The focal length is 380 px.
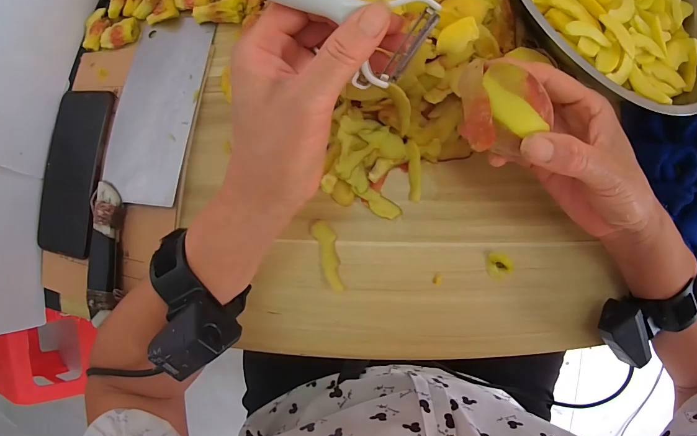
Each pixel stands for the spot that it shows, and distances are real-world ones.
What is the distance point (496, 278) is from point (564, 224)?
0.073 meters

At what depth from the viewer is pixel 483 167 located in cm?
28.9

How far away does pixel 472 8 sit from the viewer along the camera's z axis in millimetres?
239

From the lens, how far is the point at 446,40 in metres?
0.243

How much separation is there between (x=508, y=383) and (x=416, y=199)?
0.317 m

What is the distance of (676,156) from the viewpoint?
0.744ft

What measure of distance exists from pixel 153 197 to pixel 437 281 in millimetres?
242

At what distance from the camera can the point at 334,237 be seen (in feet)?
0.953

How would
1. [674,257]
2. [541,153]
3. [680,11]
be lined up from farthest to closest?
[680,11], [674,257], [541,153]

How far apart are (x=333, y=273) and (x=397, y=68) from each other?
15.7 centimetres

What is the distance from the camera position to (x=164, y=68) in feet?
1.021

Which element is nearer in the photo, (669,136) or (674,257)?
(674,257)

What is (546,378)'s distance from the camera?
18.19 inches

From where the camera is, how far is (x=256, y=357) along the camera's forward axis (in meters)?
0.515

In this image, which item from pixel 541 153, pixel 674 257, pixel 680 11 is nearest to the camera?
pixel 541 153

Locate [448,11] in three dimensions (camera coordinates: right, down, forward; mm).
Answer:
(71, -153, 246)

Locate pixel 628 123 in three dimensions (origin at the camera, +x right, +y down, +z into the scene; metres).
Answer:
(0.251, -0.085, 0.270)

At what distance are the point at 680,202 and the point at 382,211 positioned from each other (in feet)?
0.850

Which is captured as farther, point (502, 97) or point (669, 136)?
point (669, 136)

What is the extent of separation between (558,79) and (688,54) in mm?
195

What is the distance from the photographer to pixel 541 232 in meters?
0.273

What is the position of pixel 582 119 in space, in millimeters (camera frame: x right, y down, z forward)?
(147, -62, 204)
